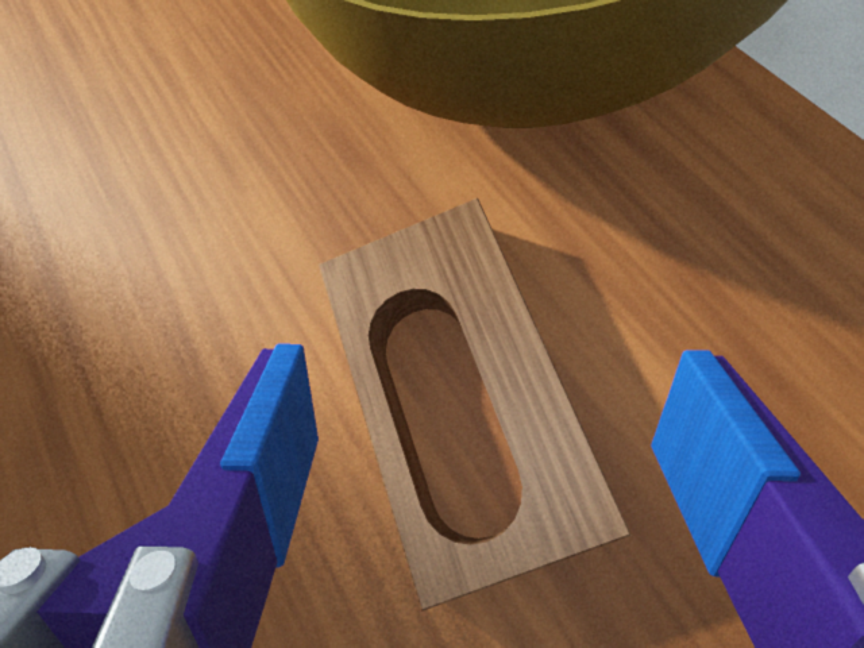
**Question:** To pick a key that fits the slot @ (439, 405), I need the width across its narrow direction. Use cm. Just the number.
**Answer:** 2.7

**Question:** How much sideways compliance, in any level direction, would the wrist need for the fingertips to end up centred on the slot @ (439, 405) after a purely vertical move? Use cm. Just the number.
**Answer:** 1.7

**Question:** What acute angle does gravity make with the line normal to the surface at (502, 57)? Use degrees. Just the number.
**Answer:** 88

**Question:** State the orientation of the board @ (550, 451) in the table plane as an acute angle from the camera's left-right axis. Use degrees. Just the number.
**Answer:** 70

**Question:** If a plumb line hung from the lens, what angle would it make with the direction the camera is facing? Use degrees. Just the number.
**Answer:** 21

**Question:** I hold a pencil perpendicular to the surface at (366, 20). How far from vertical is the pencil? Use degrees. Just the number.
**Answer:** 89

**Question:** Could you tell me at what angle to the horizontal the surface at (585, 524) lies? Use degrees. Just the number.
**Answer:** 0

